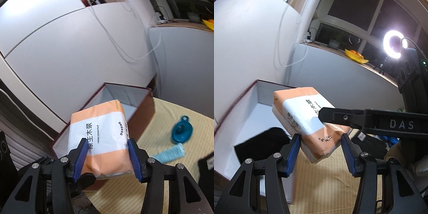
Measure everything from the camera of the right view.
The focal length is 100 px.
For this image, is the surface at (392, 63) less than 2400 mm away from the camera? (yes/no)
yes

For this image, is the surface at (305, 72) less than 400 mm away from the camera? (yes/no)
no

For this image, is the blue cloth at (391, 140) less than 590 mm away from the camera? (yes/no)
yes

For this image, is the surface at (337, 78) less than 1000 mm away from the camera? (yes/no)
yes

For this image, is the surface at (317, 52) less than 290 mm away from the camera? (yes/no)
no

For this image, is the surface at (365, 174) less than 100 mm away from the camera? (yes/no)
yes

